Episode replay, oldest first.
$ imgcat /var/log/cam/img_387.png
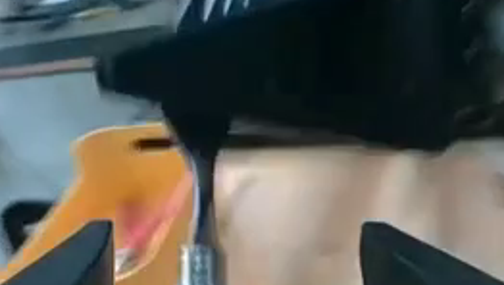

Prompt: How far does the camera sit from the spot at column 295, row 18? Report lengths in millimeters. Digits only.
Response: 146

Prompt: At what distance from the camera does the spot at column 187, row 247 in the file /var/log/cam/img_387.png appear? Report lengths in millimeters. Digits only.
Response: 152

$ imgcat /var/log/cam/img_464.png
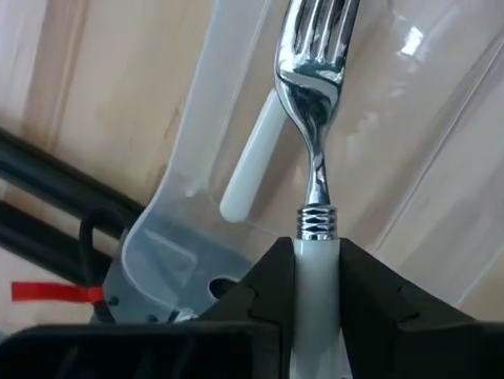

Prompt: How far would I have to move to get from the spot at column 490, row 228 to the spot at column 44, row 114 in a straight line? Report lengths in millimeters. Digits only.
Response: 292

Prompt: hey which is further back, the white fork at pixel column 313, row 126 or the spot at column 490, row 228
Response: spot at column 490, row 228

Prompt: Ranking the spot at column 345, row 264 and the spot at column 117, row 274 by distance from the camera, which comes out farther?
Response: spot at column 117, row 274

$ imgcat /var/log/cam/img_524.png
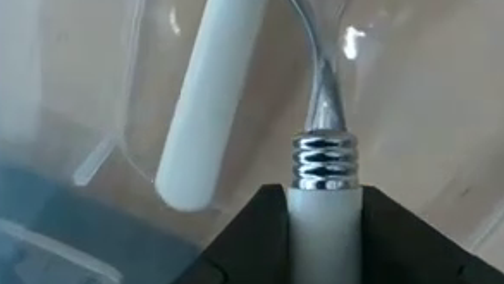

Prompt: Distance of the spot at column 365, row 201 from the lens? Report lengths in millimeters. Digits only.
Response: 95

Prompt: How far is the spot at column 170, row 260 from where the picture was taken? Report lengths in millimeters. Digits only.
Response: 215

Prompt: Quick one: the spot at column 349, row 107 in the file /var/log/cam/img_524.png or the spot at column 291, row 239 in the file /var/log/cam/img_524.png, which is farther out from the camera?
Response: spot at column 349, row 107 in the file /var/log/cam/img_524.png

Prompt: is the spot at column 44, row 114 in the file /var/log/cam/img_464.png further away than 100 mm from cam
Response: Yes.

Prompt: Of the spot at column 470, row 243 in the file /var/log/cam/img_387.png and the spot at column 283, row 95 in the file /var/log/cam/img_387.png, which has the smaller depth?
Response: spot at column 283, row 95 in the file /var/log/cam/img_387.png

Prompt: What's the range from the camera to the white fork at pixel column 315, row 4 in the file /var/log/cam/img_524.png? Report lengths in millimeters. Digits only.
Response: 102

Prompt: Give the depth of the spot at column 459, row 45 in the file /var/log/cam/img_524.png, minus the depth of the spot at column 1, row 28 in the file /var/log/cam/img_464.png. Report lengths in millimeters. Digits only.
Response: -76

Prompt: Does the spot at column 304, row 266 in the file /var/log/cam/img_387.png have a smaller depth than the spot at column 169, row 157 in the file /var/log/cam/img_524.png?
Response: No.

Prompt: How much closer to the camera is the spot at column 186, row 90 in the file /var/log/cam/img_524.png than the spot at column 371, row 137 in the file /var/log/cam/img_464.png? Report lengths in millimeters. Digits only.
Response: 41

